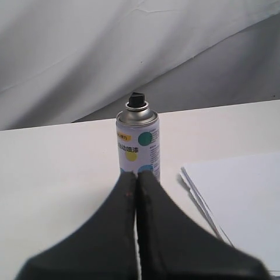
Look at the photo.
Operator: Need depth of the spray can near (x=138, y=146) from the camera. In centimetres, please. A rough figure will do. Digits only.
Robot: 39
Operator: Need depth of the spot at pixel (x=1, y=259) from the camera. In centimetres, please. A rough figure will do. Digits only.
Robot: 35
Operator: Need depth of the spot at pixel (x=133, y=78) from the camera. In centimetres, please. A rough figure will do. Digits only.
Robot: 94
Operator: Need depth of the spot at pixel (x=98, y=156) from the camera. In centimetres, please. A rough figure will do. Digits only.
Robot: 55
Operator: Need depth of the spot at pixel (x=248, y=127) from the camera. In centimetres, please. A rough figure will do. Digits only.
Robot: 62
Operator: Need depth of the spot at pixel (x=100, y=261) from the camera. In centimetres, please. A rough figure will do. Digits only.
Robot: 6
